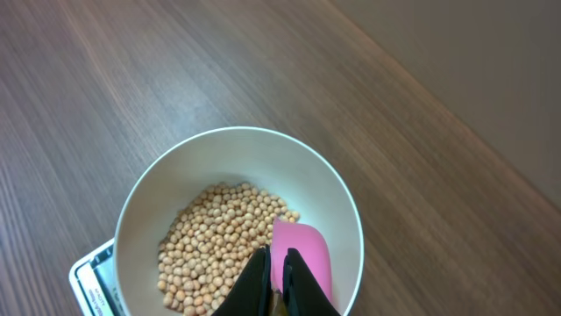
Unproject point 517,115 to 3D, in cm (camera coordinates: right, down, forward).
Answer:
(29.0, -5.1, 33.9)

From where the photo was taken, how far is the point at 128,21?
404mm

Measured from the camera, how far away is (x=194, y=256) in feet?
0.74

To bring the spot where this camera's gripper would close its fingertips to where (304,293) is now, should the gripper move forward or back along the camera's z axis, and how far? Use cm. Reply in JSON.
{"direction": "back", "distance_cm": 3.2}

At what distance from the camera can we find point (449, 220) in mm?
329

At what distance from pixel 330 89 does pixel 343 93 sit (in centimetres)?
1.8

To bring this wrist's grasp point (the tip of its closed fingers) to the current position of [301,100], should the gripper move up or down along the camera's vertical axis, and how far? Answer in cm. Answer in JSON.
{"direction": "up", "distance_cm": 11.1}

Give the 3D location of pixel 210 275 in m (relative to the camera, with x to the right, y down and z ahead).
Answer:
(-0.052, 0.091, 0.219)

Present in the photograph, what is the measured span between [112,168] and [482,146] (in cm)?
46.6

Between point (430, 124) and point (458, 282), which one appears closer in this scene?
point (458, 282)

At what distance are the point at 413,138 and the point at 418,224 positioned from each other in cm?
11.6

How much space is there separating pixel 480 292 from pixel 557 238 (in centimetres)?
13.3

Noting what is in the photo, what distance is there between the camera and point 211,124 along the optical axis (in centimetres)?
34.7

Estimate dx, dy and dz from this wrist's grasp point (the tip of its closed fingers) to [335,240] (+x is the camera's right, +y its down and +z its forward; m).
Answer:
(0.047, 0.032, 0.135)

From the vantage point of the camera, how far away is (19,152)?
0.994 feet

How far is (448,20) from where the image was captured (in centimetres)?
34.9

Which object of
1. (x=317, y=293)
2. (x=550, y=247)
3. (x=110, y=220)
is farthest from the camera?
(x=550, y=247)

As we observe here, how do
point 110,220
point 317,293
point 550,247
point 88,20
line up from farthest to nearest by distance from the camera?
1. point 88,20
2. point 550,247
3. point 110,220
4. point 317,293

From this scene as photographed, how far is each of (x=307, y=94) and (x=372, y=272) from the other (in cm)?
23.2

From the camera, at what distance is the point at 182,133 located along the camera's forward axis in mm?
336

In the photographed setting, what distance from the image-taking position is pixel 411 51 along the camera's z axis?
40.8cm

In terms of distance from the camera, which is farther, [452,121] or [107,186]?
[452,121]

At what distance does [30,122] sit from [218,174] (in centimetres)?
24.1

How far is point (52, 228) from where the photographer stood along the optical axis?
0.899 ft

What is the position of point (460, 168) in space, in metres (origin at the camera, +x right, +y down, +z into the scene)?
(0.235, 0.015, 0.363)

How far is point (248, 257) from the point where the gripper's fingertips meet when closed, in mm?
148

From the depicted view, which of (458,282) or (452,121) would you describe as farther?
(452,121)
